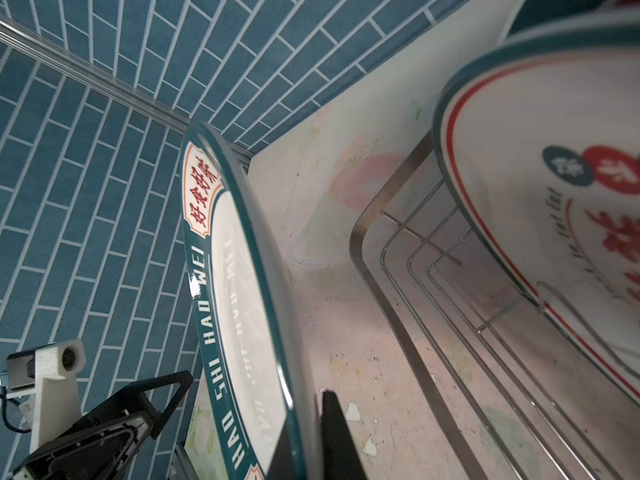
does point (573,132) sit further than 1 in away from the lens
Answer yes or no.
yes

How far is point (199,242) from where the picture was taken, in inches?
Roughly 7.3 in.

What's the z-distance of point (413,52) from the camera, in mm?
380 mm, roughly.

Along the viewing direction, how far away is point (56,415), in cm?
It's about 22.1 cm away.

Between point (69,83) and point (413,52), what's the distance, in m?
I'd say 0.698 m.

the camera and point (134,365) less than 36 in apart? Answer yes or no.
yes

